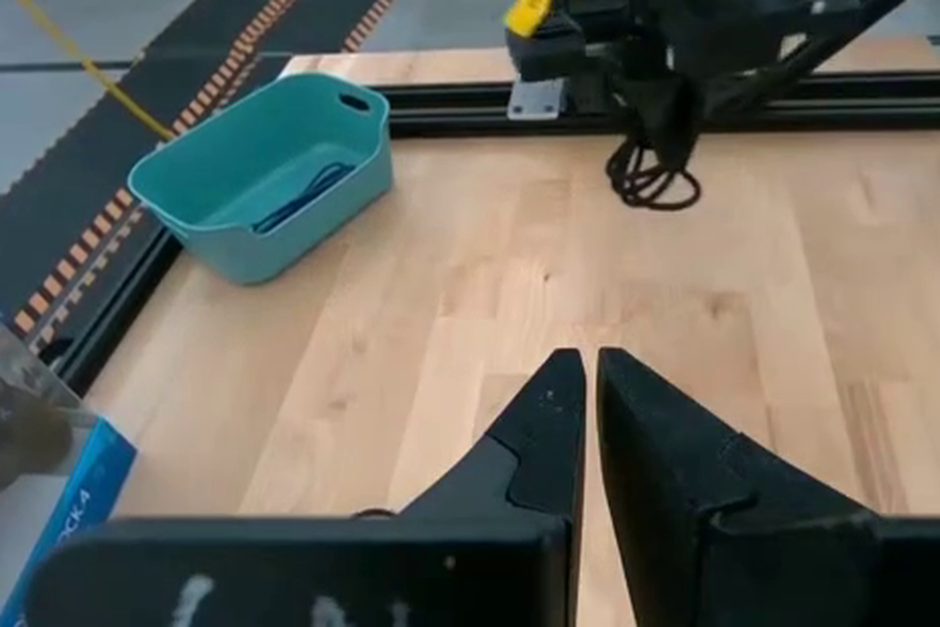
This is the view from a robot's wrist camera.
I need the width of the teal bin. approximately 20.7 cm
